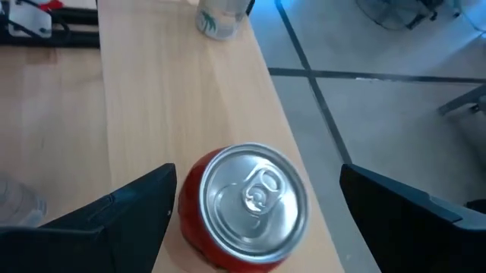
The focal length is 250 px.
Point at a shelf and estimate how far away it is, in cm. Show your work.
Location: (175, 98)
Edge pixels: (111, 177), (284, 113)
Apparent span = sqrt((284 - 111)^2 + (177 - 113)^2) = 184 px
Physical span ≈ 20.0 cm
Depth = focal length * physical span / apparent span = 250 * 20.0 / 184 = 27.2 cm
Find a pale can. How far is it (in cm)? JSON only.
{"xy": [220, 17], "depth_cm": 28.6}
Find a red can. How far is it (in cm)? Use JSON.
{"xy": [247, 208], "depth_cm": 13.1}
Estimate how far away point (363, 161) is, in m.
1.67
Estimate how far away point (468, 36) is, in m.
3.31
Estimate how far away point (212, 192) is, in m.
0.13
